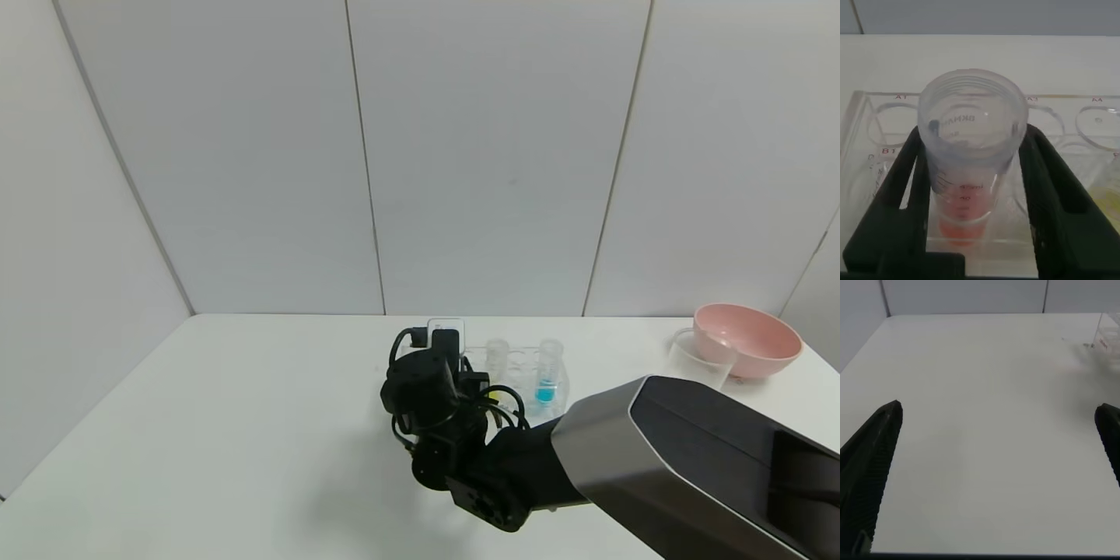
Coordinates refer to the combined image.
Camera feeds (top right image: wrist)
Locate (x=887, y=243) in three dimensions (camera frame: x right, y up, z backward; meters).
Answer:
(-0.024, -0.027, -0.063)

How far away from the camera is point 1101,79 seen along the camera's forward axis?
27.1 cm

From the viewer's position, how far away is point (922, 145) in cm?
10.6

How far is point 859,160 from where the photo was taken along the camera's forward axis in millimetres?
192

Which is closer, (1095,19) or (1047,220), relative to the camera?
(1047,220)

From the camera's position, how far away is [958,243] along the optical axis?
6.29 inches

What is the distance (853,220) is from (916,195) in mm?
111

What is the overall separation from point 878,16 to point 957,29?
9.1cm

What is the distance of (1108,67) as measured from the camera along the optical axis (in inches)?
11.14

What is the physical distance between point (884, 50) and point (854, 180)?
163mm

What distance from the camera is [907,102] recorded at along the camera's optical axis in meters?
0.232

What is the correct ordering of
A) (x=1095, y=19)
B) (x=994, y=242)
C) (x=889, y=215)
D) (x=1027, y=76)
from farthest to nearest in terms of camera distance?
1. (x=1095, y=19)
2. (x=1027, y=76)
3. (x=994, y=242)
4. (x=889, y=215)

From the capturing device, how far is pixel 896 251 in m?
0.062

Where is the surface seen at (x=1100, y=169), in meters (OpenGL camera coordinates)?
(0.092, -0.023, -0.205)

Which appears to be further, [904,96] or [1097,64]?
[1097,64]

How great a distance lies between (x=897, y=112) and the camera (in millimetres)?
224
